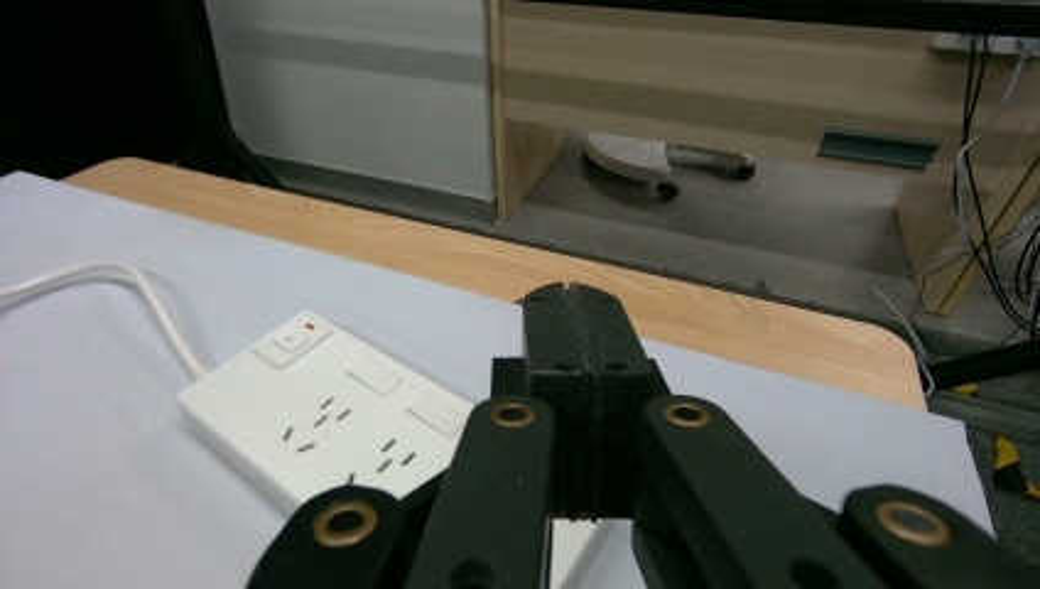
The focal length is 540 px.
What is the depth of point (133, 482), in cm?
26.1
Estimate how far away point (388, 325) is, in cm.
35.1
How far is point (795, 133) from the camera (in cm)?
120.4
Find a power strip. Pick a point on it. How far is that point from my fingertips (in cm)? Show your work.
Where the fingertips would meet: pixel (561, 325), depth ≈ 11.2 cm
Power strip: pixel (322, 418), depth ≈ 26.0 cm
Ahead = object depth − fingertip depth = 26.0 − 11.2 = 14.8 cm
Right of the fingertips ≈ -10.5 cm
Down from the fingertips ≈ 5.4 cm
Distance = √(ahead² + right² + down²) = √(14.8² + (-10.5)² + 5.4²) = 18.9 cm
